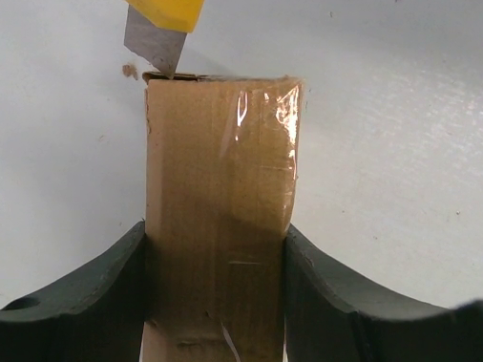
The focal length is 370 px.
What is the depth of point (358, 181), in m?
0.20
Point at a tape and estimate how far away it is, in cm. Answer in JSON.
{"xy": [272, 115], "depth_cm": 11.7}
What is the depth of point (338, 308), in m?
0.07
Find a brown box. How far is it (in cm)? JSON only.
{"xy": [220, 210], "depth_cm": 12.0}
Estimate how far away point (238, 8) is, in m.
0.20
